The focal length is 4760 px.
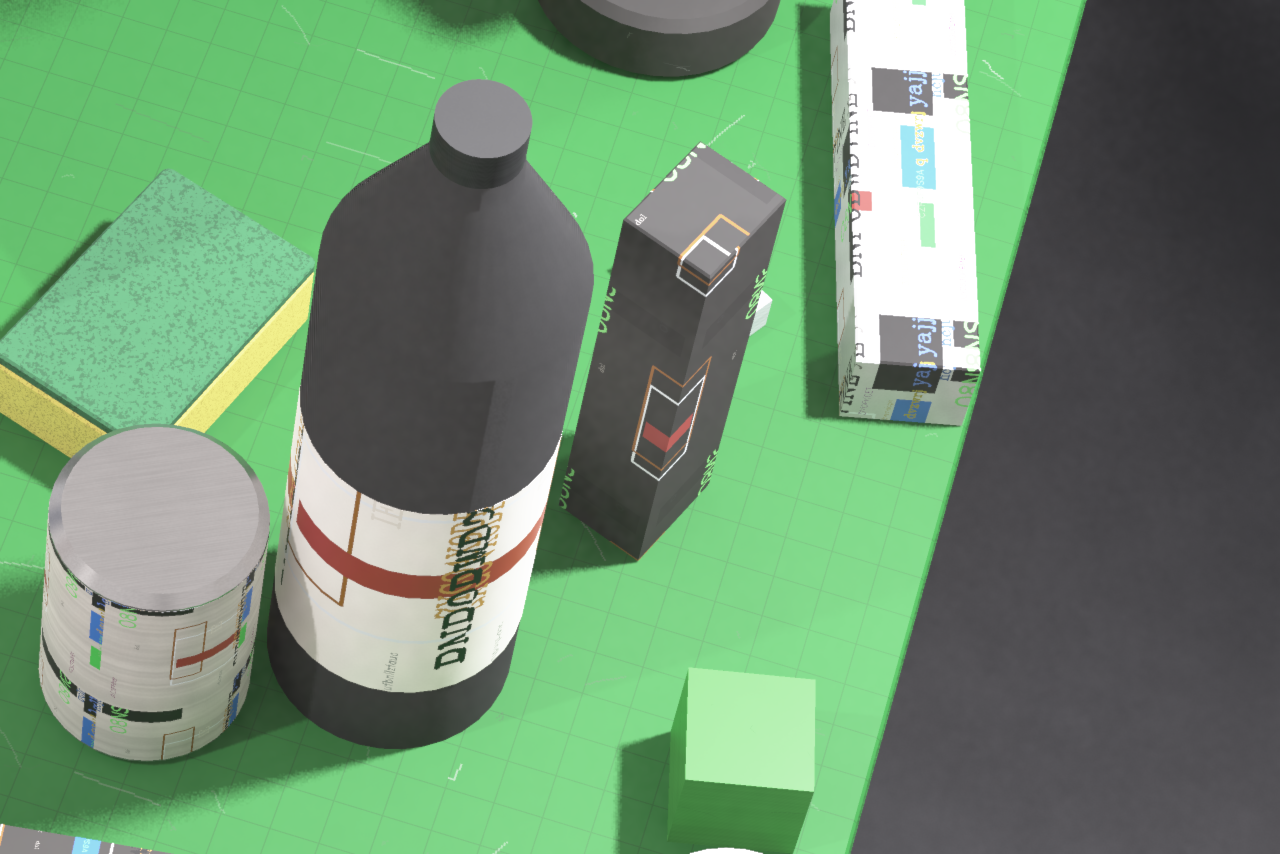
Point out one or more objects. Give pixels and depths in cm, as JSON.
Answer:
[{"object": "cube", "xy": [741, 760], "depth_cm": 164.2}, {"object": "sponge", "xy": [155, 320], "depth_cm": 171.9}]

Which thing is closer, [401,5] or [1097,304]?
[401,5]

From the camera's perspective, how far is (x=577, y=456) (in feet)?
5.616

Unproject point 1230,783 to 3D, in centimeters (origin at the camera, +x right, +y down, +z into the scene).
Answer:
(33.6, 20.3, 270.6)

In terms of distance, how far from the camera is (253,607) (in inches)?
63.57

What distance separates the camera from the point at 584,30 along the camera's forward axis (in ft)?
6.058

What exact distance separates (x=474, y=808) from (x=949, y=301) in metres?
0.270

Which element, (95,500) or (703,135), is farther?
(703,135)

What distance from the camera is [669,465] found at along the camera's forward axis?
1.689 metres

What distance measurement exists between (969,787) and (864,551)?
95.0 centimetres

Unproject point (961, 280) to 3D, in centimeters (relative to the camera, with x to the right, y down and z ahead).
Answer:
(12.0, -5.5, 177.7)

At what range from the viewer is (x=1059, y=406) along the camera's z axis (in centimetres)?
283.5

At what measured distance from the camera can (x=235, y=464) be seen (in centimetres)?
160.3

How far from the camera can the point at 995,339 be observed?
9.371 ft

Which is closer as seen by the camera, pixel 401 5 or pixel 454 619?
pixel 454 619

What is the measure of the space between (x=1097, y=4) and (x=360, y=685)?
146.5 cm

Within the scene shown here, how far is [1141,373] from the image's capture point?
9.373 feet

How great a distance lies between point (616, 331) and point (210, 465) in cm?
15.0
